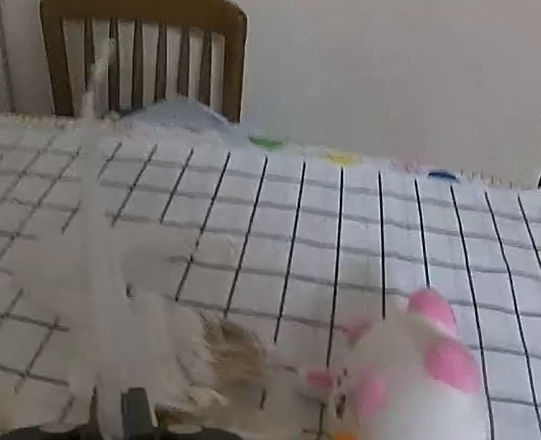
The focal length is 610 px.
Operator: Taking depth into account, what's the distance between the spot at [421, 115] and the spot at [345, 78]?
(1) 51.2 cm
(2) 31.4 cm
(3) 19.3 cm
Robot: 3
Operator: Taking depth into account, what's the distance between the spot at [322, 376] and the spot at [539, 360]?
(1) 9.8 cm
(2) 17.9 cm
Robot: 2
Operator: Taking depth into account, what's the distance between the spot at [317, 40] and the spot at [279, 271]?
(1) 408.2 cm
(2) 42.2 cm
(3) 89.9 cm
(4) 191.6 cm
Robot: 3
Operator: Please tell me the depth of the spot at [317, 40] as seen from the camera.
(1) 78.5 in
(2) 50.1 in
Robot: 2
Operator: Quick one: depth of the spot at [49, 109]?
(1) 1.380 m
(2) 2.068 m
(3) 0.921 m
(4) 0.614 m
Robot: 1
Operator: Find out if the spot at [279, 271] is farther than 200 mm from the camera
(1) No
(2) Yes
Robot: 2
